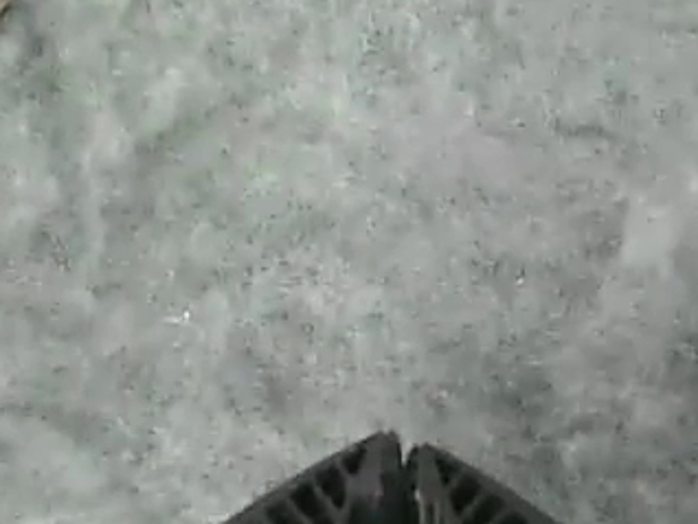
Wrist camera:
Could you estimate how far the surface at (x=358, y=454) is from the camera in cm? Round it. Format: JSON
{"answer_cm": 12}

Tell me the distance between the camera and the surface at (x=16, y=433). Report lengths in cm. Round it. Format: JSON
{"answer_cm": 15}

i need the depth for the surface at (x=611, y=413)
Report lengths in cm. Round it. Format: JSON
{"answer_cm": 15}

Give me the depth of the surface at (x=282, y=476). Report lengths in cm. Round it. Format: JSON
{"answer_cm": 15}

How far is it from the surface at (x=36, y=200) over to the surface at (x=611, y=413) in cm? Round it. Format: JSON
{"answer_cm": 10}

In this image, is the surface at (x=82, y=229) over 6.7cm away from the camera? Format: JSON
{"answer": true}

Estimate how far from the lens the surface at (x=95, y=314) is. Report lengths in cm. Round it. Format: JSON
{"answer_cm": 16}

